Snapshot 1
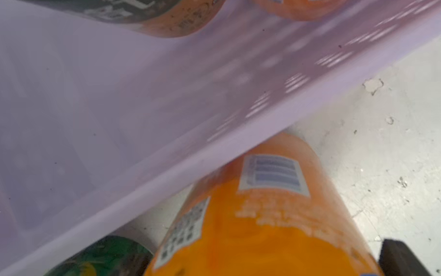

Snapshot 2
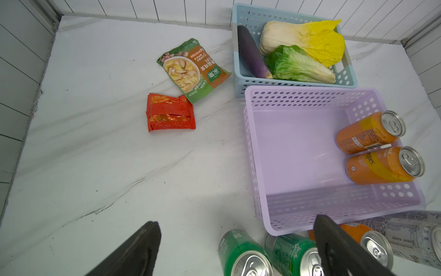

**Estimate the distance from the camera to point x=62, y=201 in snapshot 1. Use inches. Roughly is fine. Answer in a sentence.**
The z-distance from the camera to point x=62, y=201 in snapshot 1 is 8 inches.

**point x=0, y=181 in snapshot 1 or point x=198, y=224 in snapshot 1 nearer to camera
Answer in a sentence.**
Of point x=0, y=181 in snapshot 1 and point x=198, y=224 in snapshot 1, the camera is closer to point x=198, y=224 in snapshot 1.

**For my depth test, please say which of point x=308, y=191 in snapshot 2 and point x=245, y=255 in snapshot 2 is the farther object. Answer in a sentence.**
Between point x=245, y=255 in snapshot 2 and point x=308, y=191 in snapshot 2, the one that lies farther from the camera is point x=308, y=191 in snapshot 2.

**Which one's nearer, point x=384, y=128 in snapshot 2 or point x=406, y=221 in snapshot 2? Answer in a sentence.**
Comparing how far point x=384, y=128 in snapshot 2 and point x=406, y=221 in snapshot 2 are from the camera, the nearer is point x=406, y=221 in snapshot 2.

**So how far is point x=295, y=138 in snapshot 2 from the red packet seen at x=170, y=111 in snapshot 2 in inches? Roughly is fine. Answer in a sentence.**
The direct distance between point x=295, y=138 in snapshot 2 and the red packet seen at x=170, y=111 in snapshot 2 works out to 12 inches.

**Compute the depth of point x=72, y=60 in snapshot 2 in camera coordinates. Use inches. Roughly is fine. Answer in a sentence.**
From where the picture was taken, point x=72, y=60 in snapshot 2 is about 13 inches away.

